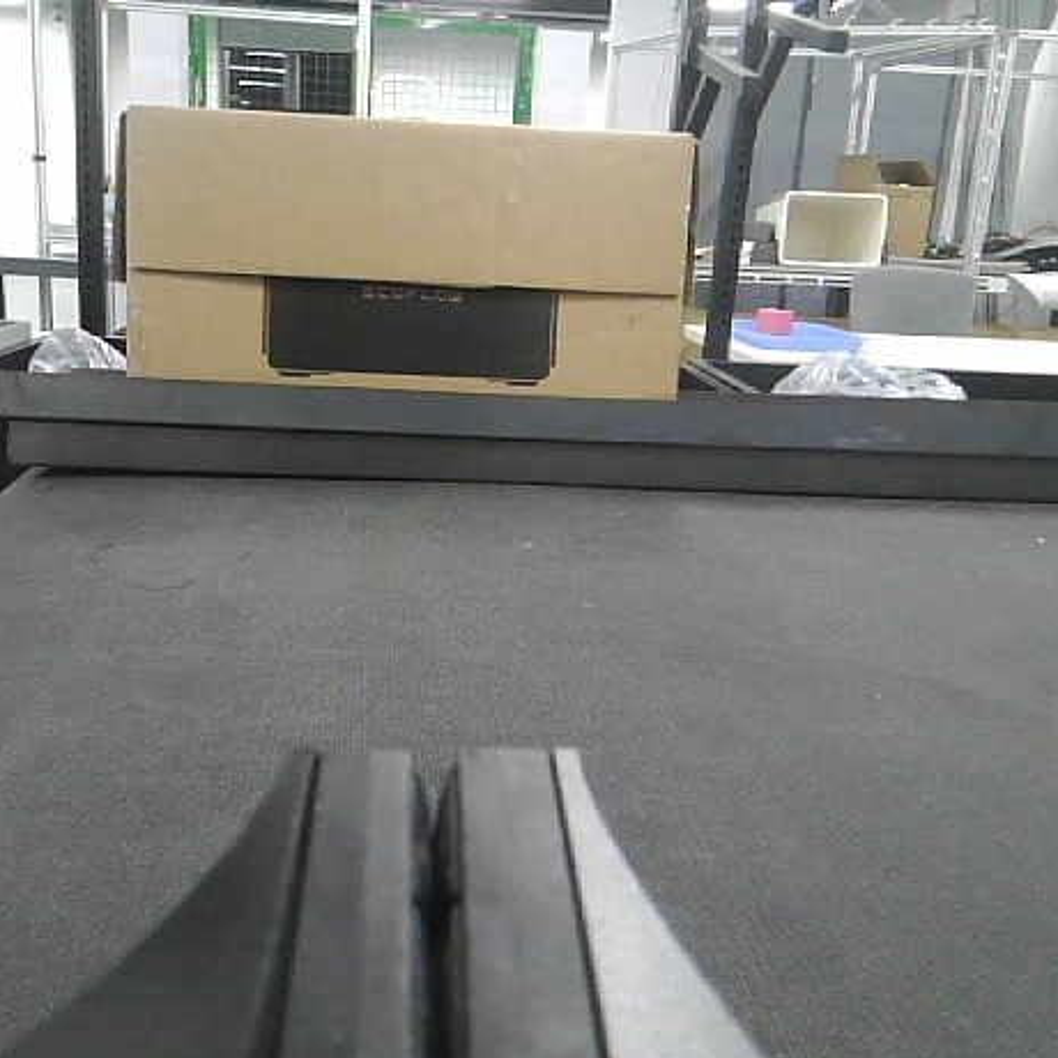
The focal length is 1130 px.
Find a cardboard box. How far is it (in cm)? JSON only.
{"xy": [405, 256], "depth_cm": 93.6}
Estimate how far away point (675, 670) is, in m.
0.578
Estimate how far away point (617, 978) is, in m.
0.078
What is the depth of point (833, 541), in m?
0.805
